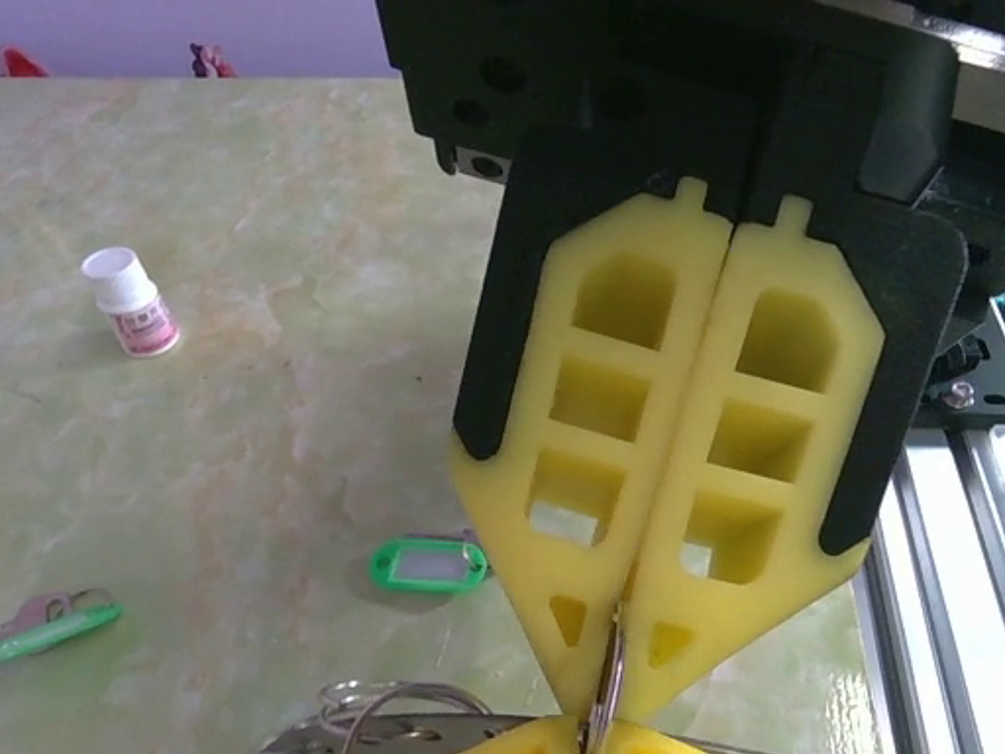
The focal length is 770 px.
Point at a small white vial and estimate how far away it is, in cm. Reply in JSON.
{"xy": [130, 299], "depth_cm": 38.0}
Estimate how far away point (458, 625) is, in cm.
30.0
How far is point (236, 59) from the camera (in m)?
0.66
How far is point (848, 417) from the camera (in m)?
0.09
